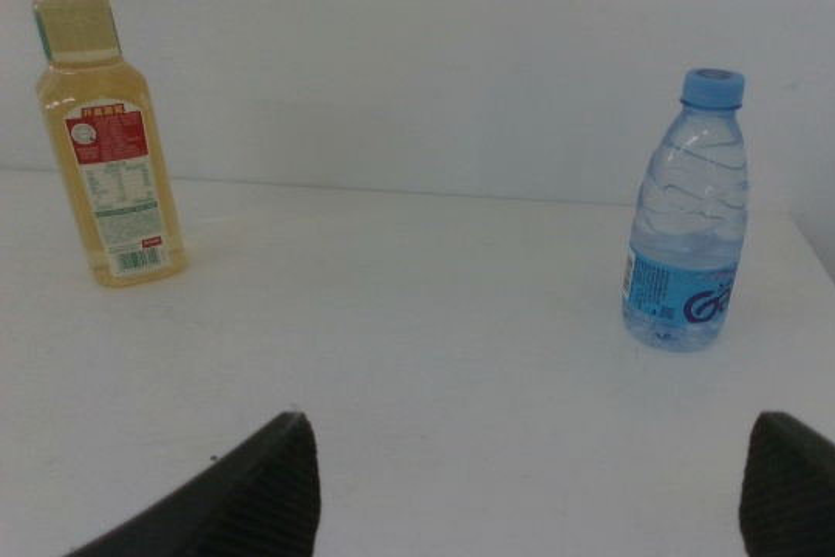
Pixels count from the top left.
### What's the distance to the yellow bottle from the camera position?
43.4 cm.

### left or right to line up w/ the yellow bottle?
Left.

